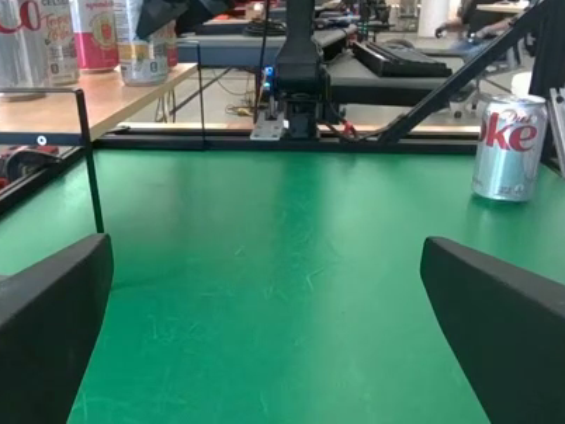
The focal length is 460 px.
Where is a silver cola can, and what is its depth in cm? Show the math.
Pixel: (515, 115)
Edge pixels: (501, 200), (518, 98)
Size in the image = sqrt((518 - 501)**2 + (200 - 98)**2) = 103 px
Real size ~ 12.1 cm
Depth = focal length * real size / size in the image = 460 * 12.1 / 103 = 54.0 cm
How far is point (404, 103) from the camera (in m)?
0.971
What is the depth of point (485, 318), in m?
0.085
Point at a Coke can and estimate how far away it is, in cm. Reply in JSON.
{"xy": [3, 3], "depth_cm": 44.0}
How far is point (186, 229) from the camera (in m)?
0.507
